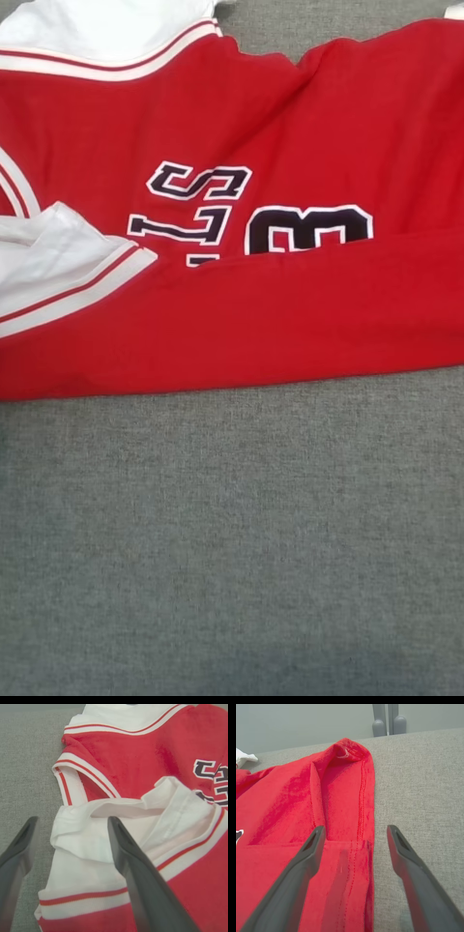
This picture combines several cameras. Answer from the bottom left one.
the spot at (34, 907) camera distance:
0.121 meters.
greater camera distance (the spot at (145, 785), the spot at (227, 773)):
The spot at (227, 773).
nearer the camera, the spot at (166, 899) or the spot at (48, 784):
The spot at (166, 899).
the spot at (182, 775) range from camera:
0.185 meters.
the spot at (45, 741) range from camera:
0.205 meters.
